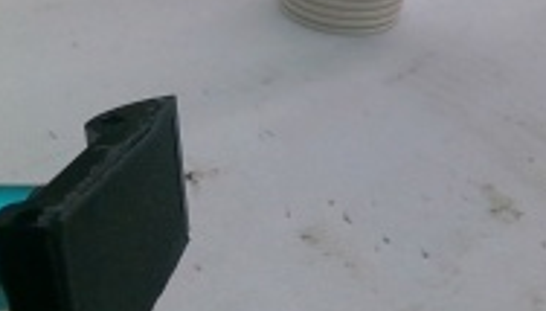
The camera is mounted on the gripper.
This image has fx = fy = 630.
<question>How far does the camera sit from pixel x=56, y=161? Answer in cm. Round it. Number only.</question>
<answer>24</answer>
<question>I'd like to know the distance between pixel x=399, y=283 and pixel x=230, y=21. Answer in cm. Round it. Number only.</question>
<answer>19</answer>
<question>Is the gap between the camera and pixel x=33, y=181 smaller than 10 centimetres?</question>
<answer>No</answer>
